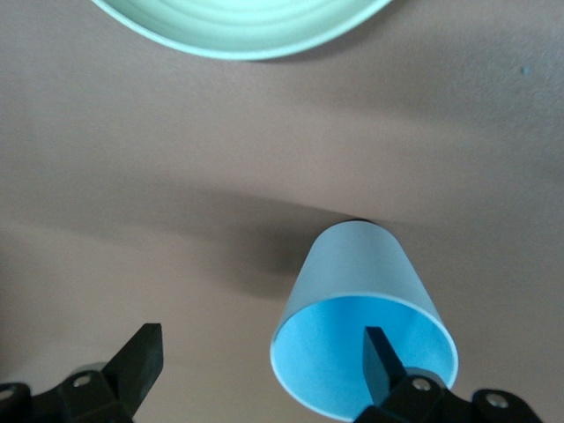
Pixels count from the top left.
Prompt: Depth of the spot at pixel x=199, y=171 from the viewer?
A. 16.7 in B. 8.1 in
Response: B

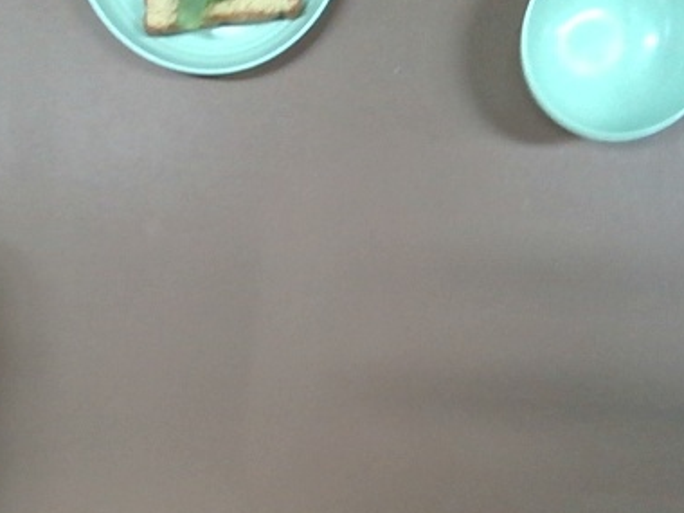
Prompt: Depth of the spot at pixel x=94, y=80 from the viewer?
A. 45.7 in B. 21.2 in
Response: B

